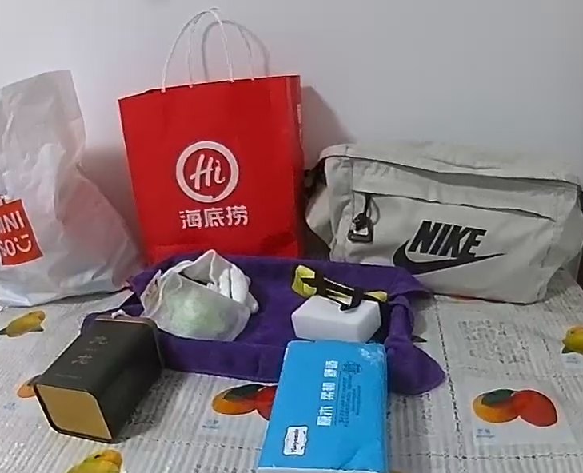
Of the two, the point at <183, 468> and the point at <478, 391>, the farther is the point at <478, 391>.
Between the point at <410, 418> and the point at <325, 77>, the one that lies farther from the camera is the point at <325, 77>.
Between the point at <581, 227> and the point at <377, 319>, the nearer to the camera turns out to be the point at <377, 319>.
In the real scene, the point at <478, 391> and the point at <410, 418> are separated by 8 centimeters, point to point.
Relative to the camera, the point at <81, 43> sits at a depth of 72 centimeters.
